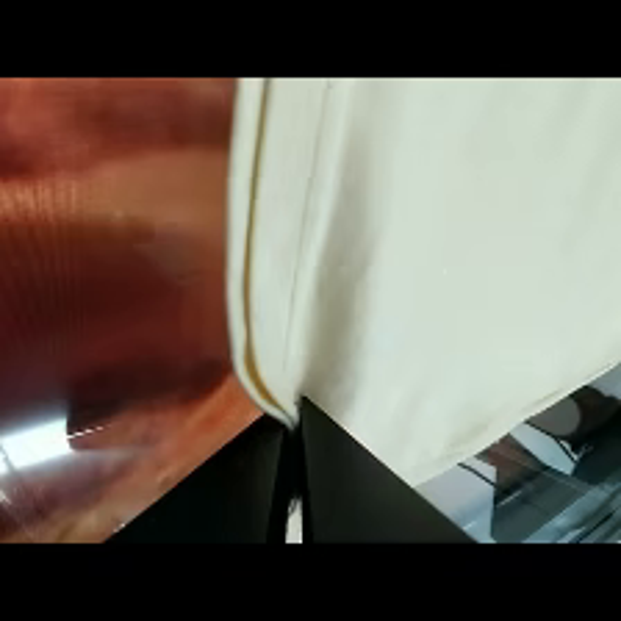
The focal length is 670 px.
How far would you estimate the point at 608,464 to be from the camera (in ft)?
1.610
